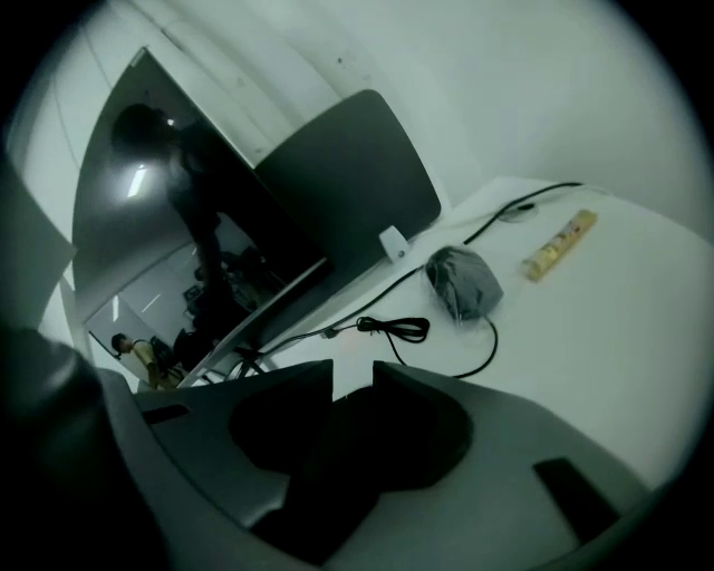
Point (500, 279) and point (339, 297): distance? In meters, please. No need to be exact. 0.25 m or so.
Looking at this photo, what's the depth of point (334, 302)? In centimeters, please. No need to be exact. That's 31 cm.
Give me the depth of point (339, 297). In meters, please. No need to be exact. It's 0.31 m away.
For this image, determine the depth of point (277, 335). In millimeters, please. Depth: 341 mm.
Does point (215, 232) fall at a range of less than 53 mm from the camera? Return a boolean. false
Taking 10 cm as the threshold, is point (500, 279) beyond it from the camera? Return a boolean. true
